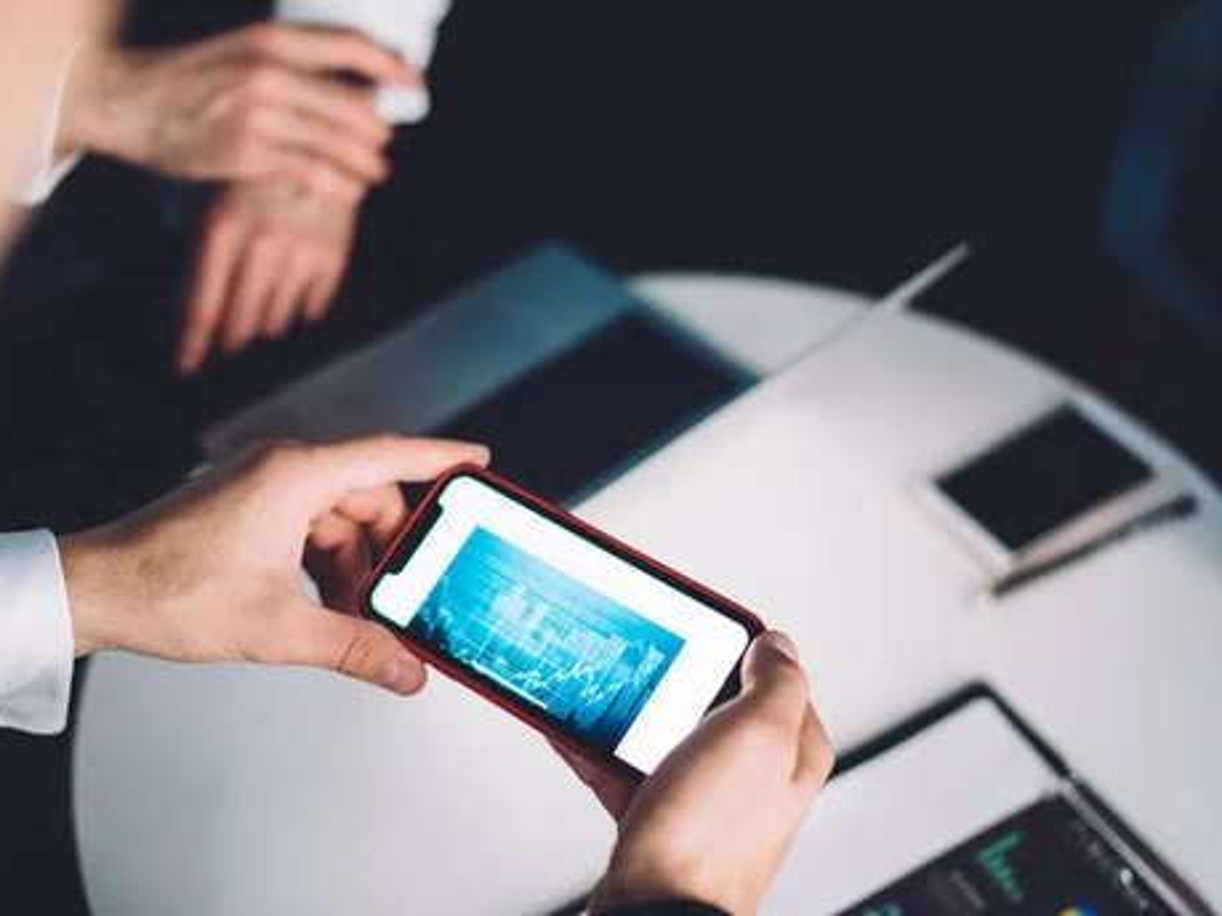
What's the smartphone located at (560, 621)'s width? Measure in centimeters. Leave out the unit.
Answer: 7.5
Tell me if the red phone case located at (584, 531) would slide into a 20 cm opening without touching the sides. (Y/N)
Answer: Y
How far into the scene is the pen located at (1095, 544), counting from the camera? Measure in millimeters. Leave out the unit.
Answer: 823
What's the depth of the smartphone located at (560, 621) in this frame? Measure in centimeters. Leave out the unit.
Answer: 71.9
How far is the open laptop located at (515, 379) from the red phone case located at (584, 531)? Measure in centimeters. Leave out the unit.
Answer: 14.8
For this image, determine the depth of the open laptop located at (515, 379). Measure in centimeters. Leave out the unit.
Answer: 85.3
